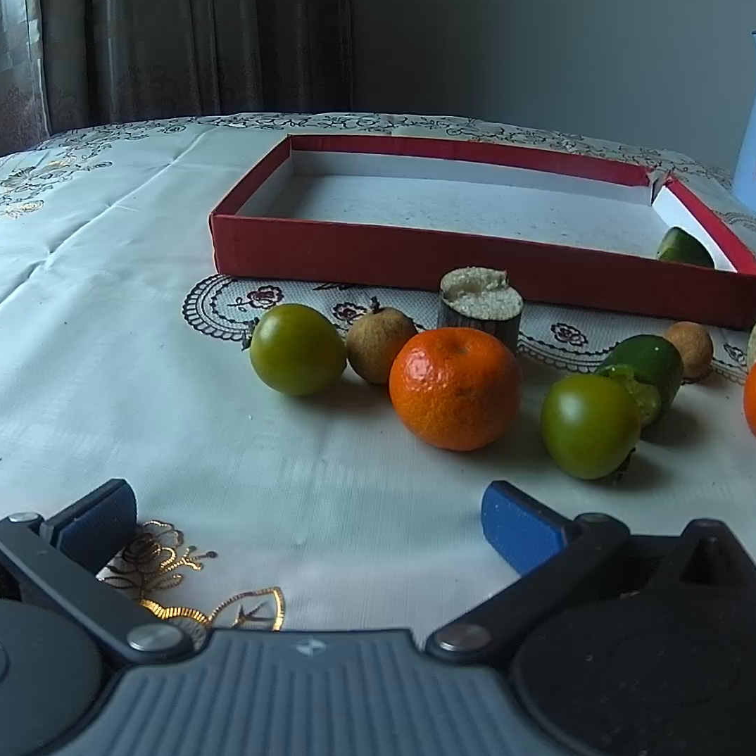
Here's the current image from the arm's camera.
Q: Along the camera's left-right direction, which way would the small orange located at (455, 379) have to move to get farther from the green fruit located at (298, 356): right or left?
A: right
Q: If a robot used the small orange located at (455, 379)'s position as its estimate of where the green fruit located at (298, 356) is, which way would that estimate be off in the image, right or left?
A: right
